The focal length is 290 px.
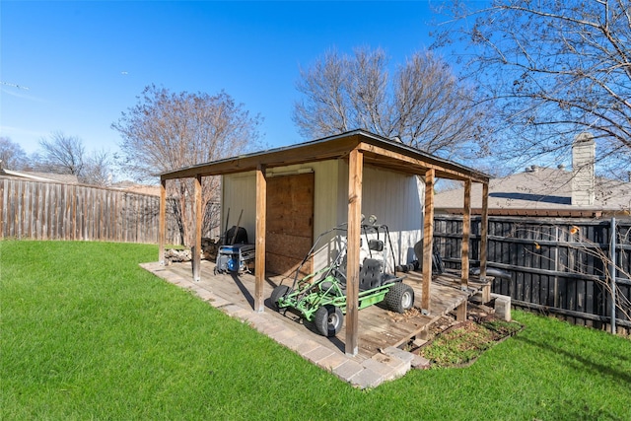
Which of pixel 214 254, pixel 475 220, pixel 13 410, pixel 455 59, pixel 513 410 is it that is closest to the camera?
pixel 13 410

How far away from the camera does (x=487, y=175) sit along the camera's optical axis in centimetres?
532

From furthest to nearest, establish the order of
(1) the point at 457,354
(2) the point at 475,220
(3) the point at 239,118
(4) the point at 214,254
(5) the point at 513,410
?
(3) the point at 239,118 > (4) the point at 214,254 > (2) the point at 475,220 > (1) the point at 457,354 > (5) the point at 513,410

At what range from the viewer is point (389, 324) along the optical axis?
372cm

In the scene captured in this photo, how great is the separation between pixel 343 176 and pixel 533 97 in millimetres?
3134

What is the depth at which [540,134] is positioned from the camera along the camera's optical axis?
15.5 feet

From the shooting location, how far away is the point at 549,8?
4090 mm

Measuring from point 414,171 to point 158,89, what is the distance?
991cm

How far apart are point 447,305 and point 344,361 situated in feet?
7.59

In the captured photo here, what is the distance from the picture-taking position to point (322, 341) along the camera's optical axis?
10.7 ft

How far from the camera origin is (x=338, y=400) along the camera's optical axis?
2.29 m

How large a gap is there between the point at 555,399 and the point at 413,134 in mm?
12370

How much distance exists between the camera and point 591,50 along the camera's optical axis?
4055 mm

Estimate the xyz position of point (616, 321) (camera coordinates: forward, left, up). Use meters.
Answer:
(4.59, -4.84, -1.79)

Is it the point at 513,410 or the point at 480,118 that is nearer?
the point at 513,410

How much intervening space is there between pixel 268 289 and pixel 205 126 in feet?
27.4

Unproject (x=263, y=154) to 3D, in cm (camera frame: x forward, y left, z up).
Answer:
(396, 72, 78)

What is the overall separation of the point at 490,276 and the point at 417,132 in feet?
30.1

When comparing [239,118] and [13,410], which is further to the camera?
[239,118]

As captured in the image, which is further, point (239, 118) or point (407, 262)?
point (239, 118)

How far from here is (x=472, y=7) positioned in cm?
430

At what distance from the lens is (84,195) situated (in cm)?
895

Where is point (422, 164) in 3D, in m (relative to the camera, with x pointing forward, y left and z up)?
(3.92, -1.47, 0.64)
